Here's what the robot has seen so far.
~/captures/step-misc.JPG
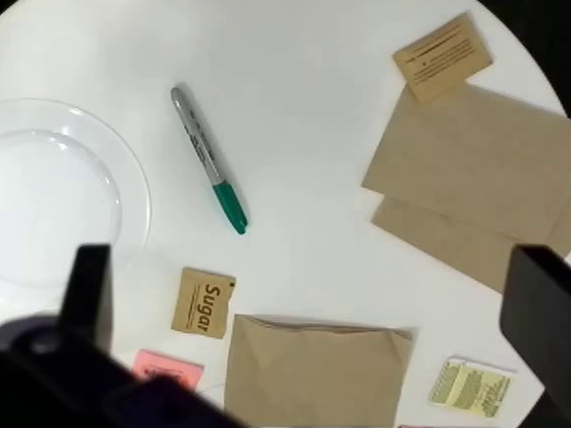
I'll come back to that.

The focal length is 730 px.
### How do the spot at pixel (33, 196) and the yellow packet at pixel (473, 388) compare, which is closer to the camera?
The spot at pixel (33, 196).

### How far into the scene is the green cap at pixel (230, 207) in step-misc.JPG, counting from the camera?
About 60.0 cm.

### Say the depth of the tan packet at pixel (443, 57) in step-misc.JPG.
About 58.6 cm.

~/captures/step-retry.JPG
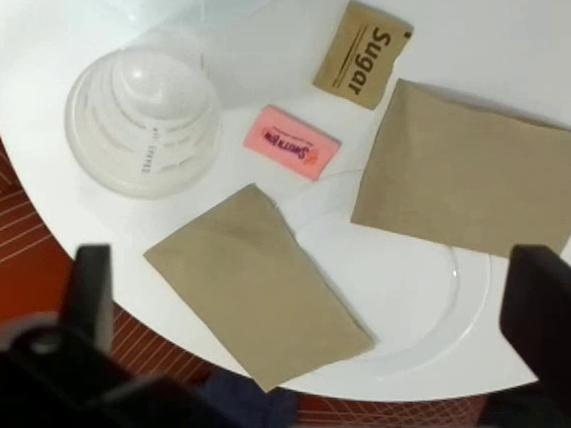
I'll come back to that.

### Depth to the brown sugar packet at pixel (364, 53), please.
About 50.5 cm.

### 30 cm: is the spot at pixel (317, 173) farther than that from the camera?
Yes.

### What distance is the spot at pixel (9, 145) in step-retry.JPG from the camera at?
About 52.2 cm.

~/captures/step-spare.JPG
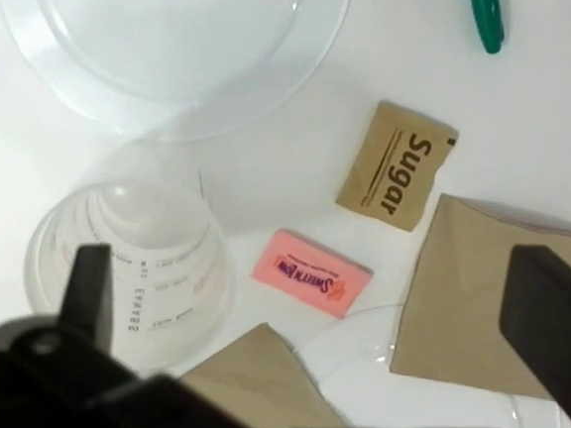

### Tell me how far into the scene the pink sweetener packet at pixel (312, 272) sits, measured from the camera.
About 43.4 cm.

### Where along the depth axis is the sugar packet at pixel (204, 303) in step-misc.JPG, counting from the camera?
About 64.2 cm.

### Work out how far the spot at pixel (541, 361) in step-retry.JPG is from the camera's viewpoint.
About 15.4 cm.

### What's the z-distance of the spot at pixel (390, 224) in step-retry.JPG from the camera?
About 56.0 cm.

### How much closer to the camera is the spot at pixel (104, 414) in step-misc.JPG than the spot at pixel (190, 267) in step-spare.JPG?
34.0 cm.

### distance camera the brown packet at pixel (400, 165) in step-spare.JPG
About 41.4 cm.

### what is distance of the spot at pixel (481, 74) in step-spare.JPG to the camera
About 40.4 cm.

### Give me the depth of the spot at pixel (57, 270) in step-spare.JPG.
About 41.8 cm.

